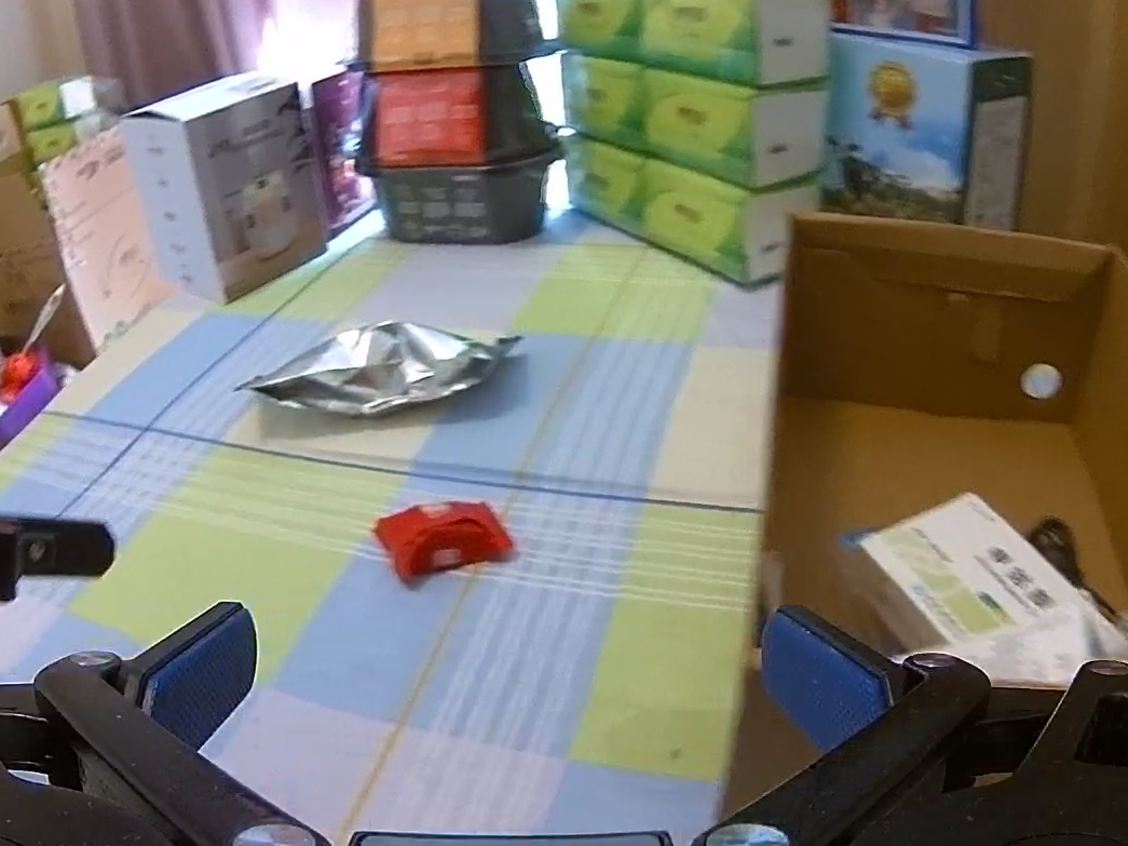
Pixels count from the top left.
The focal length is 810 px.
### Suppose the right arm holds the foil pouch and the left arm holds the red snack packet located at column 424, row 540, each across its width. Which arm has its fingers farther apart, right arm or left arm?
right arm

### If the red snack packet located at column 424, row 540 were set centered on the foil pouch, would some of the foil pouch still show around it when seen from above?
yes

